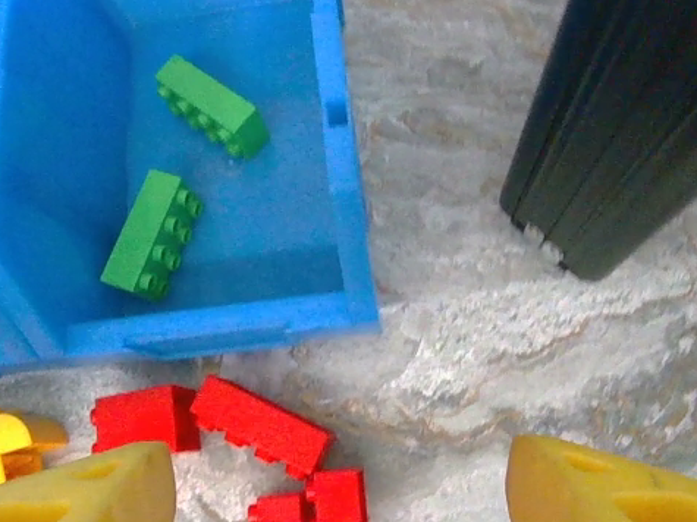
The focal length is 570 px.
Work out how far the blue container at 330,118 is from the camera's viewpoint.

about 0.208 m

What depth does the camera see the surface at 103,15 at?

about 0.327 m

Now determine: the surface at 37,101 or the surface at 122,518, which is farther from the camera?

the surface at 37,101

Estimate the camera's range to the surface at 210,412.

about 0.261 m

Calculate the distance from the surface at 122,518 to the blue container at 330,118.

about 0.161 m

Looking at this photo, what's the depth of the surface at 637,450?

about 0.267 m

